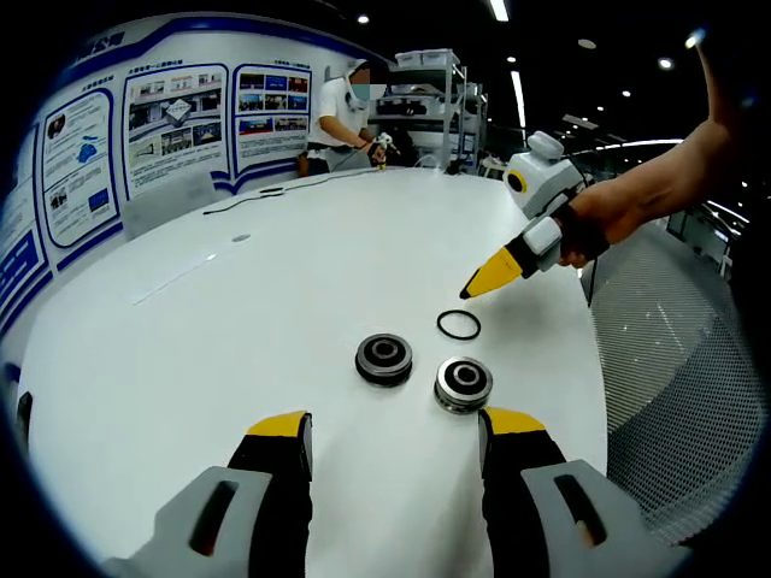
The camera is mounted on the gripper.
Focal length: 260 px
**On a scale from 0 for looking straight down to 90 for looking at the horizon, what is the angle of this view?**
about 58°

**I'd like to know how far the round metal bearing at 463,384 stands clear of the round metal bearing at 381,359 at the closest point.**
about 2.0cm

